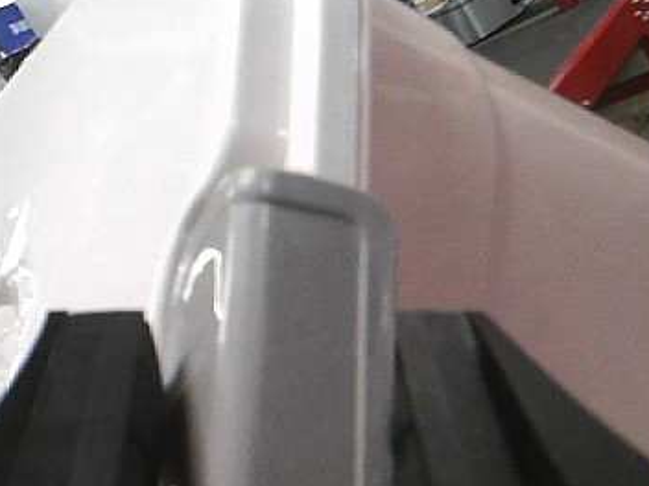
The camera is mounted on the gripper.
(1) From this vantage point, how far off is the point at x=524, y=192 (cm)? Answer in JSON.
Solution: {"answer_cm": 16.9}
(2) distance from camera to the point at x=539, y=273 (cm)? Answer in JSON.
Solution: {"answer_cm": 16.8}
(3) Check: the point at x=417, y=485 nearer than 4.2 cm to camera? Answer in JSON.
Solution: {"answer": false}
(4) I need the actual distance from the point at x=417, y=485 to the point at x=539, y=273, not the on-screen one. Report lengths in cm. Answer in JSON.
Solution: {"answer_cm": 8.9}
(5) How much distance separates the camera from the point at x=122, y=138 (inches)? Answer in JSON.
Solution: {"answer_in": 6.2}
